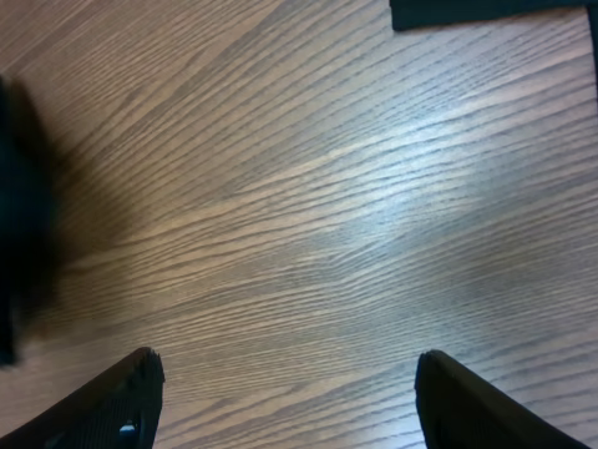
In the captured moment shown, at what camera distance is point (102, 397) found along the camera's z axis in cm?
6.7

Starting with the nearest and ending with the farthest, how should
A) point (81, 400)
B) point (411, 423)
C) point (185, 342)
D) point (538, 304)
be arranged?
point (81, 400)
point (538, 304)
point (411, 423)
point (185, 342)

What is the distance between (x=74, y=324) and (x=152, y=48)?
0.28 meters

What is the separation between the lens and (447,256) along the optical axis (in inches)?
11.01

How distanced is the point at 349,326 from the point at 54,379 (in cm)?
33.4

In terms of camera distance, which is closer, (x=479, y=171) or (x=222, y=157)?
(x=479, y=171)

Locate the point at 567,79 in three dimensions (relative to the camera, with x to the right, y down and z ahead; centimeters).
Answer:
(16.2, -8.8, 24.7)

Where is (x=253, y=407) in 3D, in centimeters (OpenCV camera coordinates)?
(-3.9, 15.5, 34.3)

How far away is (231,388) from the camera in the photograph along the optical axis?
349 millimetres

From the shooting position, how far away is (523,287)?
0.871ft

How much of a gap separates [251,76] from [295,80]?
0.04 metres

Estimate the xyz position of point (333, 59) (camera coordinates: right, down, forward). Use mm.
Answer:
(25, -120, 293)

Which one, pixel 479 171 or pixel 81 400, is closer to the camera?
pixel 81 400

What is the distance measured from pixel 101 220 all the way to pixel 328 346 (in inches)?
9.54

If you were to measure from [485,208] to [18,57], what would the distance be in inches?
17.95

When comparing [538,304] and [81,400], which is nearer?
[81,400]

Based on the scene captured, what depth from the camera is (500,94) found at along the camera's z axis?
26.0 centimetres

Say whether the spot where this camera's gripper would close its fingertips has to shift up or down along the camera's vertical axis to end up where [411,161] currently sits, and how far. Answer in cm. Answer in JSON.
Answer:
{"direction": "up", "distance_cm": 7.8}

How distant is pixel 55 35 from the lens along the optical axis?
1.242 ft

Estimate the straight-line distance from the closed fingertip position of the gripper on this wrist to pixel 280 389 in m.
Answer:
0.26

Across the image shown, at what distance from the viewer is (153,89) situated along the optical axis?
0.35 metres

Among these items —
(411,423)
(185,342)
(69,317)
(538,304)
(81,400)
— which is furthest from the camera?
(69,317)

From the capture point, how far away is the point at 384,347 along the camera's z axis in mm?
301

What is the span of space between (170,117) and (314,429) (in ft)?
0.94

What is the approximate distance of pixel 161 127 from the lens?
1.141ft

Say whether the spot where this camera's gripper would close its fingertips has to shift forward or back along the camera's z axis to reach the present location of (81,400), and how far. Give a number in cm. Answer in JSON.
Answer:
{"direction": "back", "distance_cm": 3.0}

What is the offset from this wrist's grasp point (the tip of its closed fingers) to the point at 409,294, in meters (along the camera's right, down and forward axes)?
(0.081, 0.016, 0.196)
